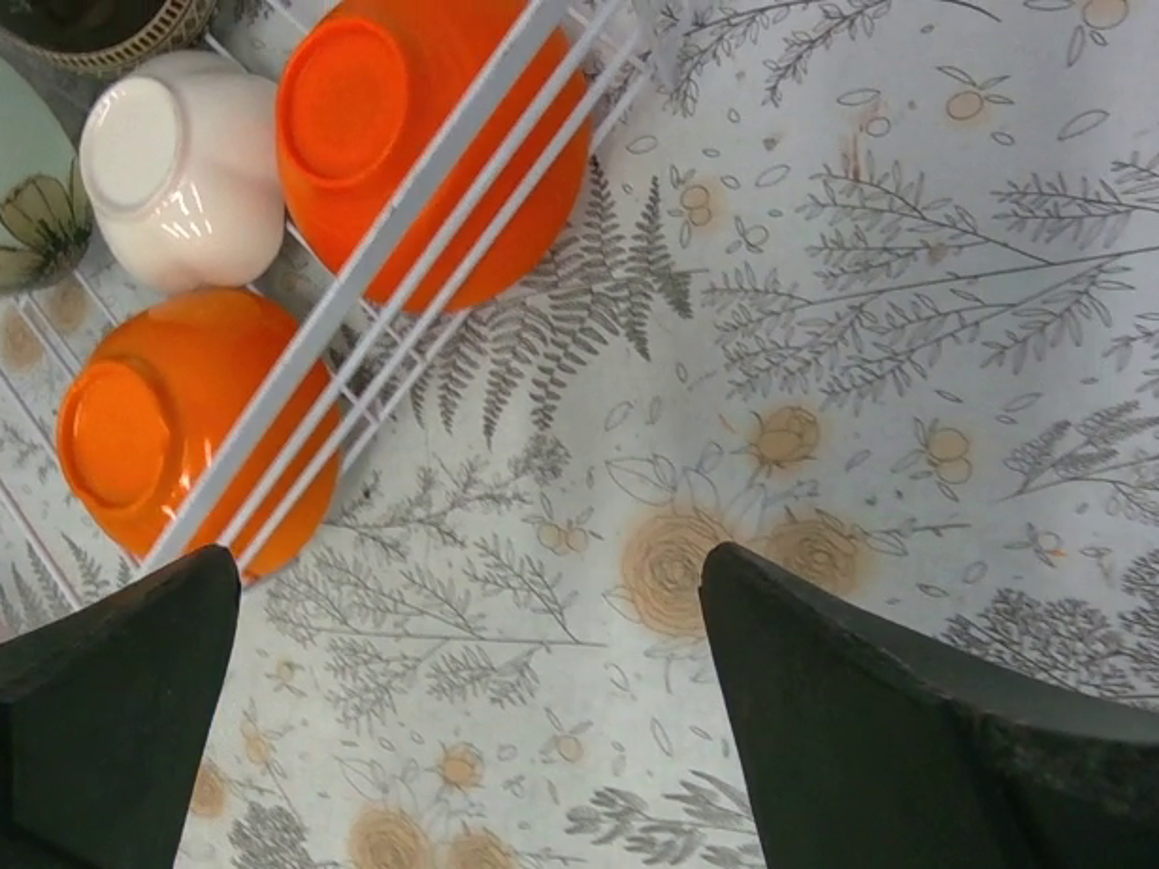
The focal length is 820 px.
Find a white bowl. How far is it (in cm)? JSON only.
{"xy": [179, 132], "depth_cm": 28.7}
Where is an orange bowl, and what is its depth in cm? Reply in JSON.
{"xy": [168, 381], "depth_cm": 27.7}
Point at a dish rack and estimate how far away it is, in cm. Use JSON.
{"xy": [617, 51], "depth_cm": 27.9}
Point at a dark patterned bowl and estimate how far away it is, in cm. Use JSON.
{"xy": [97, 51], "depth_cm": 30.5}
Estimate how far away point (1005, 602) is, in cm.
23.0
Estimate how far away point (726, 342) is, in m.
0.264
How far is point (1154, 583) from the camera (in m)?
0.215
